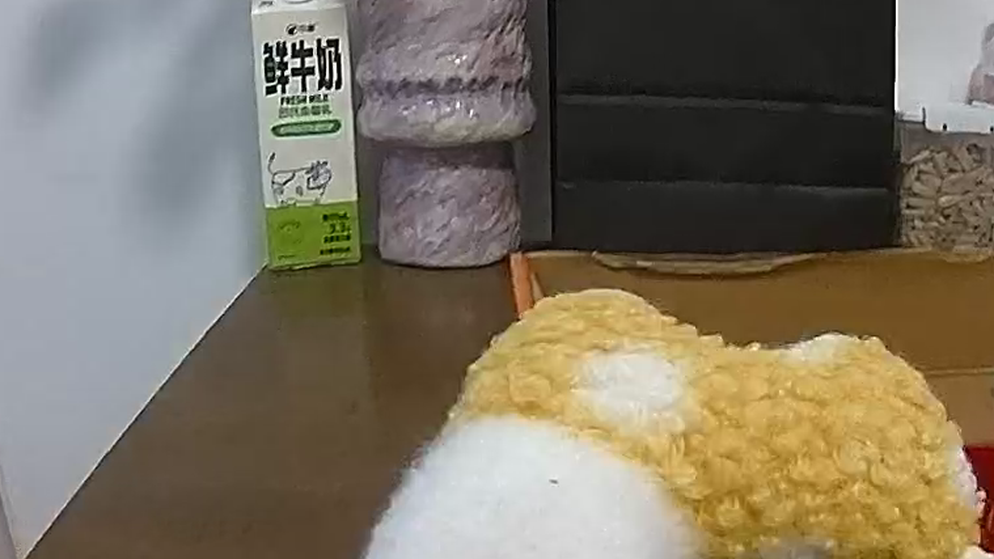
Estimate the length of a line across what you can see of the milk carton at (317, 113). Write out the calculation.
Real size: about 7.0 cm
Edges: (258, 117), (352, 112)
Size in the image = sqrt((352 - 258)^2 + (117 - 112)^2) = 94 px
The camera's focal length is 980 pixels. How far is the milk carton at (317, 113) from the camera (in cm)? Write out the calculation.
Distance from the camera = focal length * real size / size in the image = 980 * 7.0 / 94 = 73.0 cm
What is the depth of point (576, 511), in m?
0.14
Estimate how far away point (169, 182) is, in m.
0.83
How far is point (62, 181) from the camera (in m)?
0.83
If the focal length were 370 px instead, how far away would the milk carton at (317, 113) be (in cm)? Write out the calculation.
Distance from the camera = focal length * real size / size in the image = 370 * 7.0 / 94 = 27.6 cm
